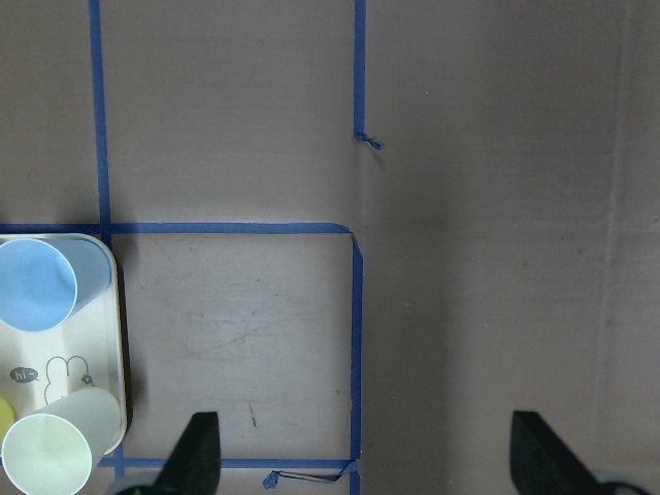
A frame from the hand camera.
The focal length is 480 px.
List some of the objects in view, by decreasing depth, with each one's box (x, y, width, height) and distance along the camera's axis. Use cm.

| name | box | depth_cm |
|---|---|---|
| white tray | [0, 234, 128, 220] | 47.6 |
| yellow cup | [0, 396, 16, 48] | 46.7 |
| blue cup | [0, 237, 111, 95] | 44.2 |

